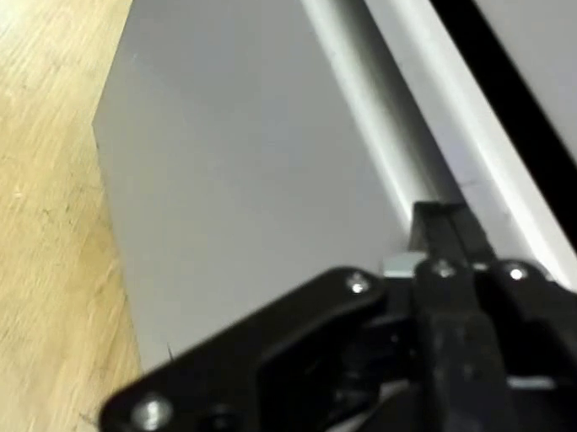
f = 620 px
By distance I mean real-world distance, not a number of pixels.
need distance the spot at (417,426) to the spot at (11,211)
17.4 inches
Find the distance between the spot at (417,426) and the camera.
3.3 inches
Report the point-to-point distance between the spot at (434,205) and the spot at (444,324).
2.6 inches
Depth check: which is nearer the camera, the spot at (286,338) or the spot at (11,211)?
the spot at (286,338)
What's the length of the vector from the spot at (14,112) to the spot at (286,338)?
18.5 inches
How far from the camera would you say the spot at (444,324) is?
4.1 inches
I want the depth gap: how far behind the spot at (547,281) is the spot at (14,112)?
15.3 inches
